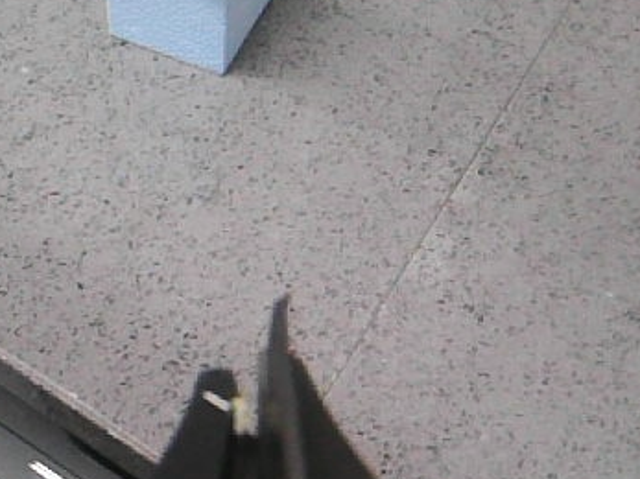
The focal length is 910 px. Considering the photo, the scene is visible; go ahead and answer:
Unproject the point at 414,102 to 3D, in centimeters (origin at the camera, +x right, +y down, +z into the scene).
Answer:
(4.2, -6.2, 41.4)

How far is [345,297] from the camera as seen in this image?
0.359 meters

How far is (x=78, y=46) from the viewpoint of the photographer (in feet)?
1.340

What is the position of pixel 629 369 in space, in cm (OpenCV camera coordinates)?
(11.5, 4.8, 35.8)

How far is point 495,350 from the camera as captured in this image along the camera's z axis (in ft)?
1.164

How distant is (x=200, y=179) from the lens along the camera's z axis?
1.243 ft

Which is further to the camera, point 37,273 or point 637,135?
point 637,135

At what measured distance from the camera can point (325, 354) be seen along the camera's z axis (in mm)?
345

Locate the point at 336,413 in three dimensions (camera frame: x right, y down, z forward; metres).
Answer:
(0.006, 0.063, 0.334)

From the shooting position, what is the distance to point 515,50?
43.7 cm

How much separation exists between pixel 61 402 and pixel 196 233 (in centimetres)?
8.5

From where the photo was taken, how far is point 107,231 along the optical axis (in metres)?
0.361

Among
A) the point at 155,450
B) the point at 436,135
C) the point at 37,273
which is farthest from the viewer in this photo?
the point at 436,135

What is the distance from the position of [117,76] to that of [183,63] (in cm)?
3.1

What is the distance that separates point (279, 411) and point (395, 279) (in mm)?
268

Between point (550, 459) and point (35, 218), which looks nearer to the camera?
point (550, 459)

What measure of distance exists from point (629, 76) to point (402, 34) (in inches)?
4.17

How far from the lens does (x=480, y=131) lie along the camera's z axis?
1.342 ft

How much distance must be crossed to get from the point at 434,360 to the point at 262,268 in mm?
74

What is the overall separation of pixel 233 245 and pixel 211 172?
37mm

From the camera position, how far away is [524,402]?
13.60 inches

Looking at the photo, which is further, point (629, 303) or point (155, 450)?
point (629, 303)

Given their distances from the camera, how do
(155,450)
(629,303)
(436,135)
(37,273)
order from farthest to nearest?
(436,135)
(629,303)
(37,273)
(155,450)
